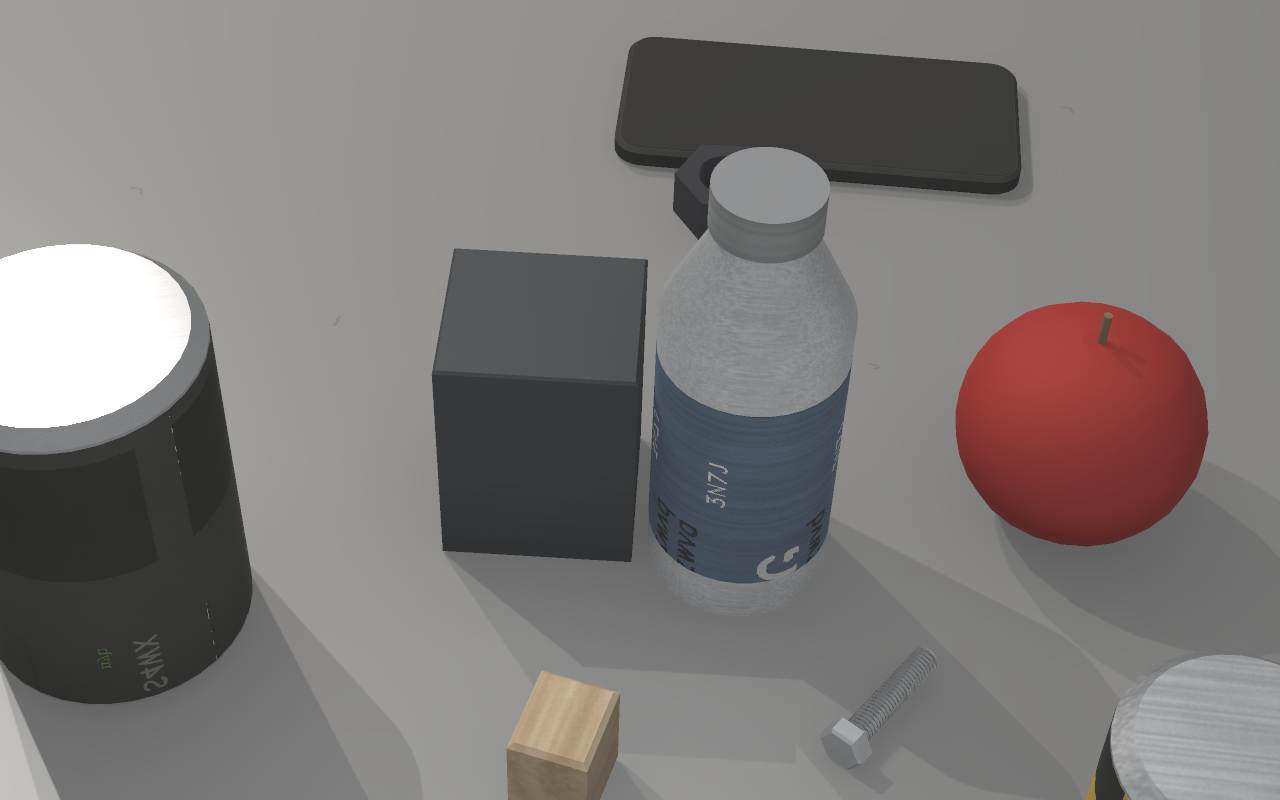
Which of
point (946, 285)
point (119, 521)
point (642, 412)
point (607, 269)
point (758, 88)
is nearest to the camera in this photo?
point (119, 521)

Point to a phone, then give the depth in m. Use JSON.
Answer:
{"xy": [825, 112], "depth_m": 0.747}

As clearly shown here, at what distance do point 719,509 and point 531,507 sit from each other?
6.0 centimetres

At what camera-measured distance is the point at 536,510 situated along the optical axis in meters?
0.592

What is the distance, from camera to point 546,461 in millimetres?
577

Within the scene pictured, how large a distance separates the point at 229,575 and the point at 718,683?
139 mm

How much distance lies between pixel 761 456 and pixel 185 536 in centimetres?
15.2

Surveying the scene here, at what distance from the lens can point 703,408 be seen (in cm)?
53.8

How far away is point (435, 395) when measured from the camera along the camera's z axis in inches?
22.05

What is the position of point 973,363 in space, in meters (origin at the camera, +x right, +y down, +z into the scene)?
(0.098, -0.011, 0.605)

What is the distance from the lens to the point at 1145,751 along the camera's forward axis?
0.403 meters

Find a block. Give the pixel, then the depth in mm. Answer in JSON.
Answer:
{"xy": [540, 404], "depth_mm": 560}

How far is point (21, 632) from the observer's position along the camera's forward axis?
54.4 centimetres

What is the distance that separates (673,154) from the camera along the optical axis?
0.730 m

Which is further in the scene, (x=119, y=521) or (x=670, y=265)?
(x=670, y=265)

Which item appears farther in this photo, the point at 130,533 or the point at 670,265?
the point at 670,265

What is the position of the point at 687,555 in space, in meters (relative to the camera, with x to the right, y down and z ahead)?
(0.013, 0.044, 0.583)

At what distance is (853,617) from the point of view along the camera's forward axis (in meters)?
0.595

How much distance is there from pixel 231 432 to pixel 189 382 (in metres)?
0.136
